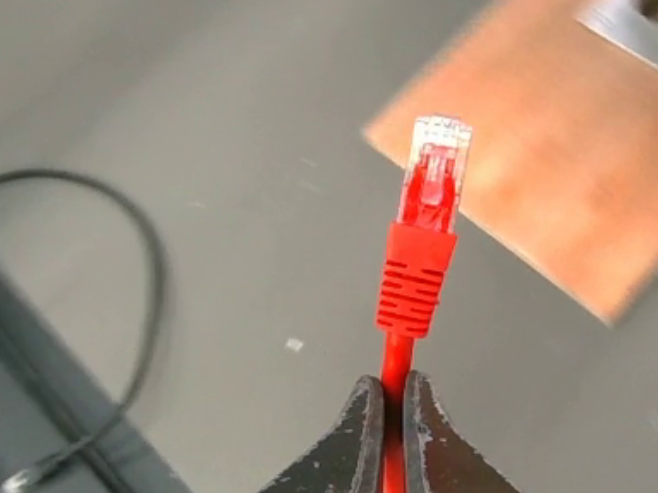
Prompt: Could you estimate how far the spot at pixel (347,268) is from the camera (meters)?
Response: Around 0.487 meters

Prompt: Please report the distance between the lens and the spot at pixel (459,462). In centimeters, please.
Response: Around 9.0 centimeters

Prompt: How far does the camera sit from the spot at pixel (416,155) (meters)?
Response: Around 0.132 meters

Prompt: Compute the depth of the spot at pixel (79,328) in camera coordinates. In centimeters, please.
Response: Around 52.8 centimeters

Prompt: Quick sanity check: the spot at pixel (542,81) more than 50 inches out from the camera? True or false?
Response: False

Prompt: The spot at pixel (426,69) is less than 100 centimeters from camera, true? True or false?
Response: True

